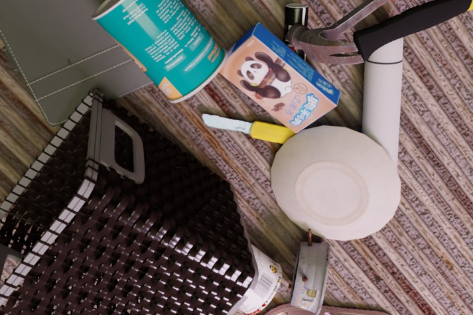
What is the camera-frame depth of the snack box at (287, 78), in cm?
82.3
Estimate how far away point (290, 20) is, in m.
0.811
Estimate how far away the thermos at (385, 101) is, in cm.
85.7
